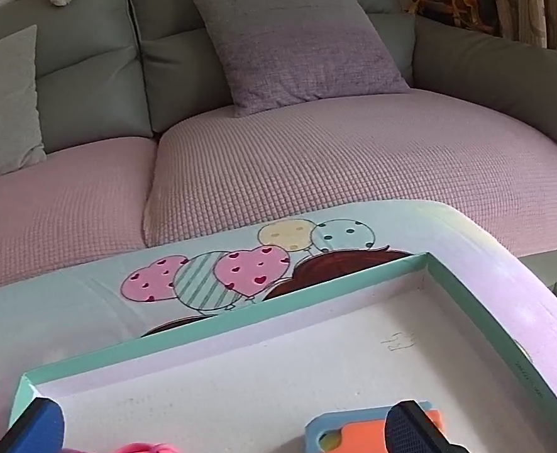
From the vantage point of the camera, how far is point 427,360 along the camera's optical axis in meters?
0.216

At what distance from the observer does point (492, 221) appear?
50.0 centimetres

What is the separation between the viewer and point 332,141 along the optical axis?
549mm

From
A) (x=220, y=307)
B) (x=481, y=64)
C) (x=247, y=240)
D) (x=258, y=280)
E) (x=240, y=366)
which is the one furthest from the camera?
(x=481, y=64)

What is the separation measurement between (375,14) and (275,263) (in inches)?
38.41

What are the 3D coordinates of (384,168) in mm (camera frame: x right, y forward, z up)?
(140, 493, 78)

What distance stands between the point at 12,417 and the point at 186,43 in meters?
0.888

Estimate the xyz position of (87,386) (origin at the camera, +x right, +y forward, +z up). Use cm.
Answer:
(-12.4, 21.5, -10.3)

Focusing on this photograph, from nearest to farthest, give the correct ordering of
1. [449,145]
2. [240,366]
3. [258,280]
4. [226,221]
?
1. [240,366]
2. [258,280]
3. [226,221]
4. [449,145]

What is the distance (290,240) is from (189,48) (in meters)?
0.704

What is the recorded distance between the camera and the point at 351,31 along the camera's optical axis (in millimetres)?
802

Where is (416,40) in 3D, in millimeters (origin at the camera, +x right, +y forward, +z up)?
(412, 986, 547)

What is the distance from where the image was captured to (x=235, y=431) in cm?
18.9

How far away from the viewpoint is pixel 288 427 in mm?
188

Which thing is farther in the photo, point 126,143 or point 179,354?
point 126,143

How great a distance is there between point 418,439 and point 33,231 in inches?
20.30

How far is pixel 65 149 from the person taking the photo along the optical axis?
0.813 metres

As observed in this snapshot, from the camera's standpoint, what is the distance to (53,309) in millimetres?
295

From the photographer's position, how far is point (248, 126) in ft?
2.175

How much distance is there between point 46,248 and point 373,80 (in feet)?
2.358

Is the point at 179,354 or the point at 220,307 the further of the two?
the point at 220,307

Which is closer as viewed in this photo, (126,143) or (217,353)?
(217,353)

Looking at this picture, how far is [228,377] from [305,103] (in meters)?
0.645
